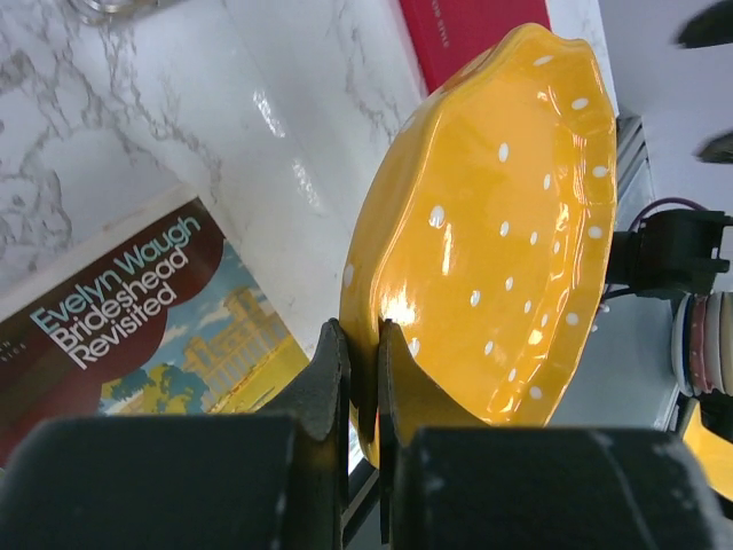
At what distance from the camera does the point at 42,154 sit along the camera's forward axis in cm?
19.3

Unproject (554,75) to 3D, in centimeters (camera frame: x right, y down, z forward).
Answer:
(7.2, -8.0, 17.6)

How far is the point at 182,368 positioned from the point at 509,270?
0.526 feet

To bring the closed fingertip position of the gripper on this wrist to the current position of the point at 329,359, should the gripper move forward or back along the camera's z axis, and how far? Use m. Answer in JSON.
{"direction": "back", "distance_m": 0.042}

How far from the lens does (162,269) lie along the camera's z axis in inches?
8.10

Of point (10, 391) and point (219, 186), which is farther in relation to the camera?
point (219, 186)

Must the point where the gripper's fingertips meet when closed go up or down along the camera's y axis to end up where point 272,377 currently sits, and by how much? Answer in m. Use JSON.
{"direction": "down", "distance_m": 0.037}

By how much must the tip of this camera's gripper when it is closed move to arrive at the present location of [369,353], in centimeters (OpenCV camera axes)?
(0.1, 0.1, -3.2)

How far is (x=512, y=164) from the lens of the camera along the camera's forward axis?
0.600ft

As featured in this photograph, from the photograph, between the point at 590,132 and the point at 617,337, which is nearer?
the point at 590,132

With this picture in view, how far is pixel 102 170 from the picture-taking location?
20.8 cm

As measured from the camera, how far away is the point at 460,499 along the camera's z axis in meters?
0.030

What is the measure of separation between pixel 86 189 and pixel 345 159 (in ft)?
0.515

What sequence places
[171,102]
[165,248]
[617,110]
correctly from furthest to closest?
[617,110]
[171,102]
[165,248]

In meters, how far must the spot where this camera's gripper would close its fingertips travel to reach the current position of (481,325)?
0.069

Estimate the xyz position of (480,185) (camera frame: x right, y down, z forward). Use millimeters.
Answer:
(41, -35, 170)

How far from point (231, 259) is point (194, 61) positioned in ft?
0.354

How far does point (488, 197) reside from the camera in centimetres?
17.6

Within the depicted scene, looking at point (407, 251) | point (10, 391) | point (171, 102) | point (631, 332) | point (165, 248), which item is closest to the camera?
point (407, 251)

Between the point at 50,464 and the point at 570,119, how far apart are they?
22.2 centimetres

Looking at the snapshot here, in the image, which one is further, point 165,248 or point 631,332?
point 631,332

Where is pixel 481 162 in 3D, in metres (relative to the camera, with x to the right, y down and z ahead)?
(0.040, -0.043, 0.167)

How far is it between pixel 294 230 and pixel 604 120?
178 millimetres

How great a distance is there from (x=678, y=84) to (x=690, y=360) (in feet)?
1.630

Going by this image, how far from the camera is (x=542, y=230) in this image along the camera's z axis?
0.218m

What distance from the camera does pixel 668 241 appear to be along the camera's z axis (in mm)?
446

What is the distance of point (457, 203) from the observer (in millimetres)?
162
